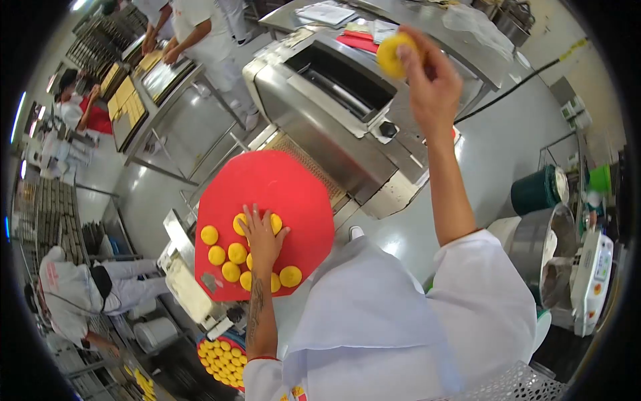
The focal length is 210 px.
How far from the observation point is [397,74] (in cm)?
19.5

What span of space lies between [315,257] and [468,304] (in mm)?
375

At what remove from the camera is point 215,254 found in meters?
0.522

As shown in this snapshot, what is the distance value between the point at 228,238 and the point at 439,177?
1.704 feet

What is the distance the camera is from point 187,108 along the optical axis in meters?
1.647

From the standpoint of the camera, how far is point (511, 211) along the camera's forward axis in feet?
4.072

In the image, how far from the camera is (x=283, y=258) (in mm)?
490

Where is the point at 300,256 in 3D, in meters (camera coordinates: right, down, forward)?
(-0.047, 0.150, 0.495)

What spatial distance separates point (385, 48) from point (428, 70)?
0.057 m

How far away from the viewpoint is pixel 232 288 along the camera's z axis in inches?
20.73

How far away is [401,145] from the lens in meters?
0.467

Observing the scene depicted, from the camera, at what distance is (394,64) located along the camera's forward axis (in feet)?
0.621

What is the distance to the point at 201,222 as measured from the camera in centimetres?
57.4

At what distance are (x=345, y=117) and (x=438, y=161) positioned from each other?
287 mm

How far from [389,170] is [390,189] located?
4.6 centimetres

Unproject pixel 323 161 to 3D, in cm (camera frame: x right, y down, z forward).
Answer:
(1.4, -11.3, 67.5)

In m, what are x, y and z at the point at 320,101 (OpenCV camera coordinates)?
(0.003, -0.238, 0.480)
